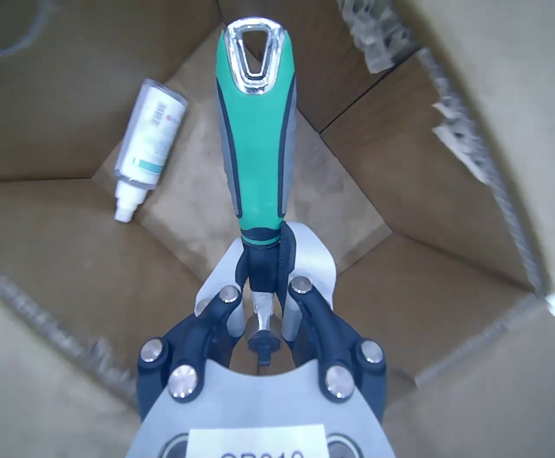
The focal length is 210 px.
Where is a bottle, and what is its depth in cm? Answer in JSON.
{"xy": [149, 138], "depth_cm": 19.8}
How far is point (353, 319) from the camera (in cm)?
20.3
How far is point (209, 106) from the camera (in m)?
0.21
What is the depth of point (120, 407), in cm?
12.7
